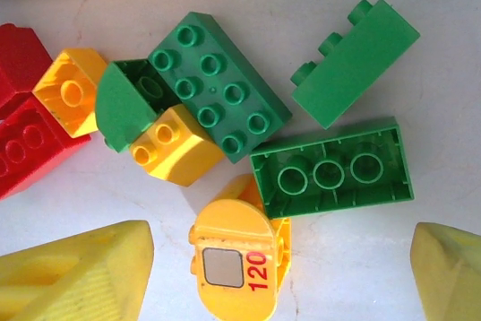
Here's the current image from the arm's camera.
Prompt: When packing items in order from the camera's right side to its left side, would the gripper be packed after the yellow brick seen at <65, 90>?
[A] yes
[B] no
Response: B

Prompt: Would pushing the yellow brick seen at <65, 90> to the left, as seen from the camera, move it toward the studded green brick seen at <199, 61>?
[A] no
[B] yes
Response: A

